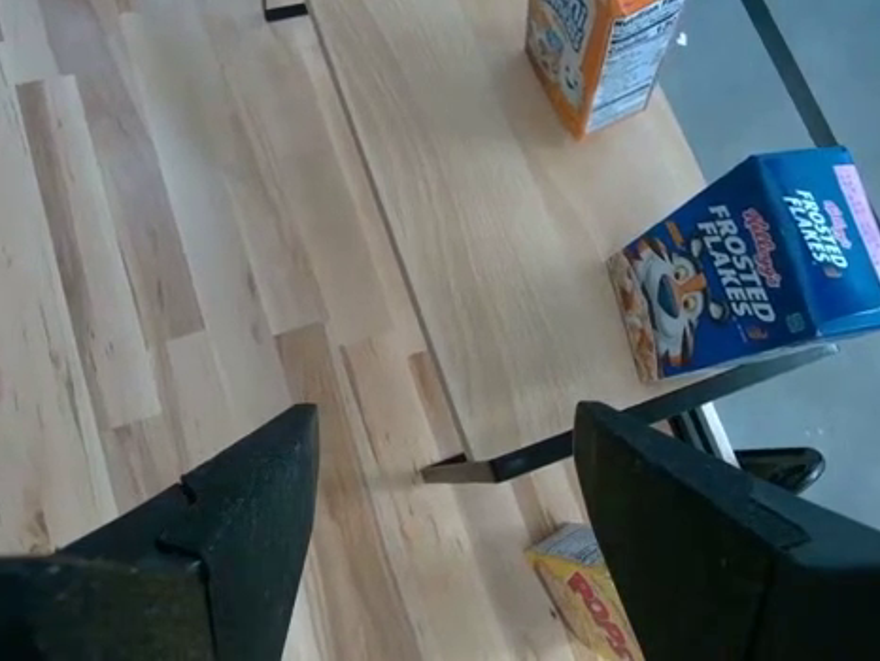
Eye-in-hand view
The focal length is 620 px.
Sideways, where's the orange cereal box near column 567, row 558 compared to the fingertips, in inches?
right: 3.8 inches

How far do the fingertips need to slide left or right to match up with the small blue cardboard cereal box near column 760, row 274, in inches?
right: 5.2 inches

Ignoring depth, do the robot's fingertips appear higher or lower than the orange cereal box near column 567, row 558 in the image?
higher

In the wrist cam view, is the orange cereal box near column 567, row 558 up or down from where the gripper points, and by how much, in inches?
down: 8.5 inches

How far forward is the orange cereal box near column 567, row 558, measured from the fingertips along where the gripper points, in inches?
approximately 8.2 inches

